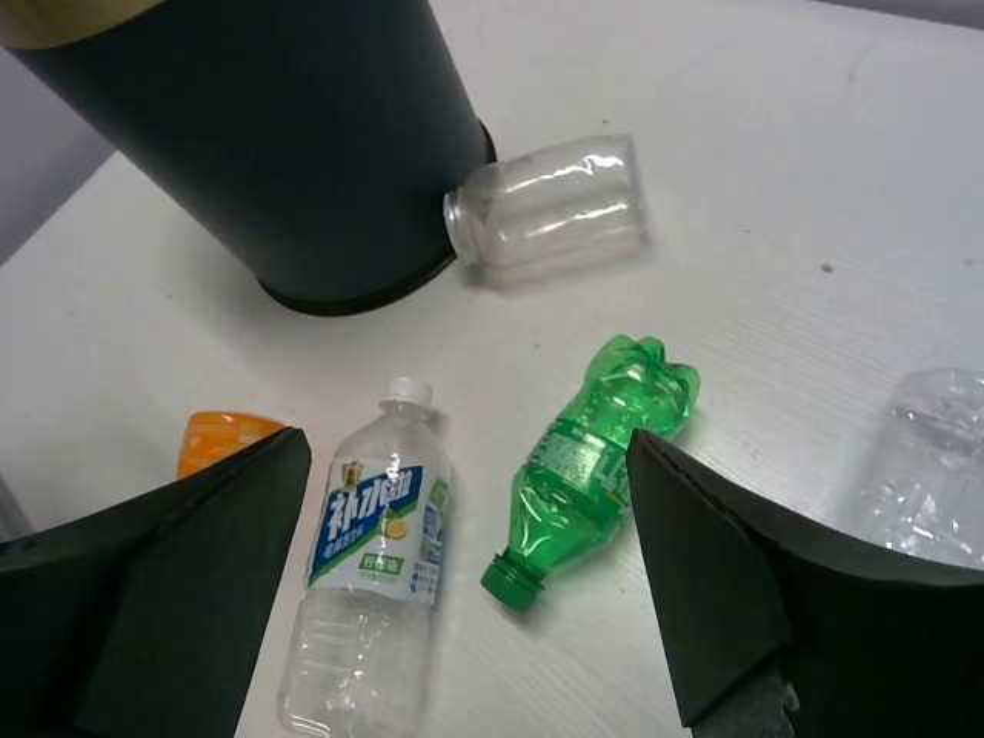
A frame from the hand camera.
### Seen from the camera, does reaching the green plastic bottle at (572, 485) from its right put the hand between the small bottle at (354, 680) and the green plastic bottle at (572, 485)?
No

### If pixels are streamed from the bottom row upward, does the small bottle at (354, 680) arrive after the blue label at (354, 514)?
No

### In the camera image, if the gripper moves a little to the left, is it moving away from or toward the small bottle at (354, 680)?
Toward

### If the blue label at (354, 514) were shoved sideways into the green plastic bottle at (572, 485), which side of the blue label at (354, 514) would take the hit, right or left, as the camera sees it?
Right

